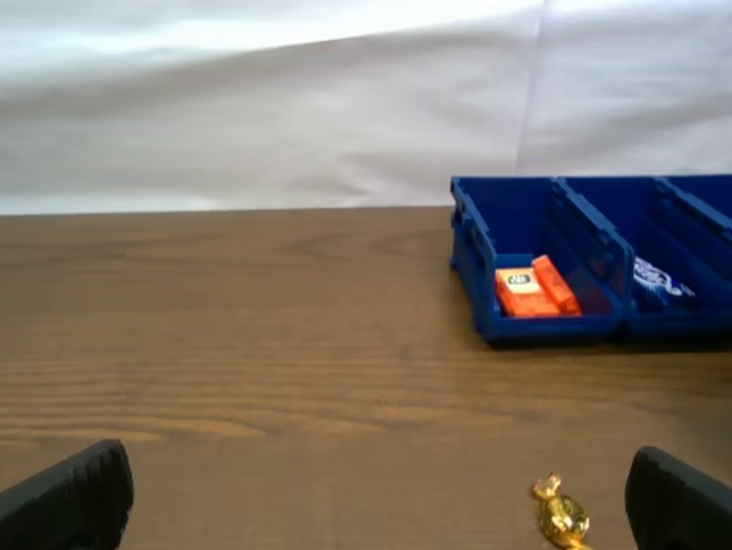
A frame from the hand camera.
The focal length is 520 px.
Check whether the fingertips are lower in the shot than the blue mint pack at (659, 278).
yes
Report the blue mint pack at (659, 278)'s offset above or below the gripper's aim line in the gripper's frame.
down by 11 centimetres
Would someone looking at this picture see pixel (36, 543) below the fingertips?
yes
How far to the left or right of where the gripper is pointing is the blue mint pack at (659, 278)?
right by 22 centimetres
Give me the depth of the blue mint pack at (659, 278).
42 centimetres
